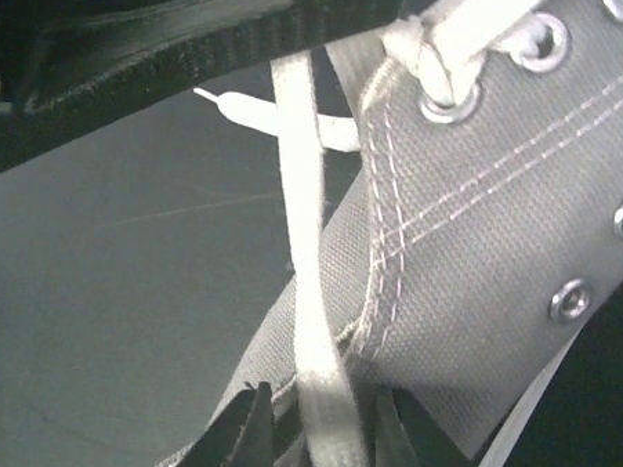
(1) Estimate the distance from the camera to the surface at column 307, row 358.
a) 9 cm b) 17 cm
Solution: a
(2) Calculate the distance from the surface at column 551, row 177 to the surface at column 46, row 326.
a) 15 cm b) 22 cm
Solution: b
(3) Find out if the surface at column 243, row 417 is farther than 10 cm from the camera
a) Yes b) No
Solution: b
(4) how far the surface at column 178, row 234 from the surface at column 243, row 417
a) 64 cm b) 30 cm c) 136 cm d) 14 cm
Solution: d
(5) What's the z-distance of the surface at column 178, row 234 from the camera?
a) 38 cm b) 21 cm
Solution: b
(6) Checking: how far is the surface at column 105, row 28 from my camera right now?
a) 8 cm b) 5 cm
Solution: a
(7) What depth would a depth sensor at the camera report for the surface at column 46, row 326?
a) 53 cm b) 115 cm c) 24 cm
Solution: c
